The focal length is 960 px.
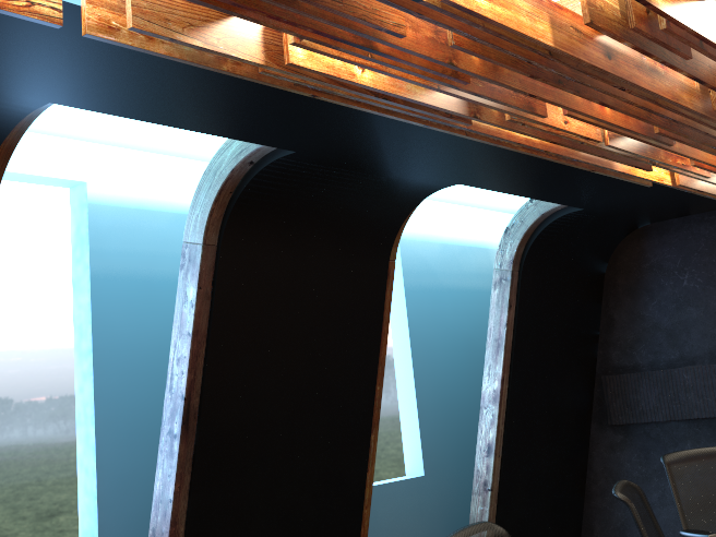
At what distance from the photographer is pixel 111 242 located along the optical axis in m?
6.35

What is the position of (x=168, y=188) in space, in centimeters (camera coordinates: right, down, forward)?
(-135, -57, 679)

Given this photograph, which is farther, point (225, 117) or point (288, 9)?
point (225, 117)

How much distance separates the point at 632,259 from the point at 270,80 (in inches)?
240

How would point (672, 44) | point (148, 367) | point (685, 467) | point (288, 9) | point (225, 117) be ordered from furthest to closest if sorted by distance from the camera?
point (148, 367) → point (685, 467) → point (225, 117) → point (672, 44) → point (288, 9)

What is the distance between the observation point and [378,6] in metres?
3.17

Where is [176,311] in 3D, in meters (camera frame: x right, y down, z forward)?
(-1.03, 0.24, 5.48)

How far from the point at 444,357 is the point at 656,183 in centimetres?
290

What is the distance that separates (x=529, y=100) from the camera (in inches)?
171

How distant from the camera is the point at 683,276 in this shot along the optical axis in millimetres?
8641

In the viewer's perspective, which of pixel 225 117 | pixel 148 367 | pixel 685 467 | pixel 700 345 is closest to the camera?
pixel 225 117

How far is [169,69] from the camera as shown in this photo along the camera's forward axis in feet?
12.2

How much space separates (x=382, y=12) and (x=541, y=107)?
1.46 metres

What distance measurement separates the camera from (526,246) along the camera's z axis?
26.0 ft

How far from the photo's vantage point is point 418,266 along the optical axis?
29.3 feet

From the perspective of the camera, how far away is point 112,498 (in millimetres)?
6072

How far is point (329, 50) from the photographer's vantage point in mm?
3380

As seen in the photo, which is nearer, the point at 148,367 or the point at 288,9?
the point at 288,9

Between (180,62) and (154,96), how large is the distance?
40cm

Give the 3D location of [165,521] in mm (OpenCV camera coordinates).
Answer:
(-1064, 1387, 5445)

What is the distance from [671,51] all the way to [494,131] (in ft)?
3.86

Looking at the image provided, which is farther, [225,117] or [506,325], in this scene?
[506,325]

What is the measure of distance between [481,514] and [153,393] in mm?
3059
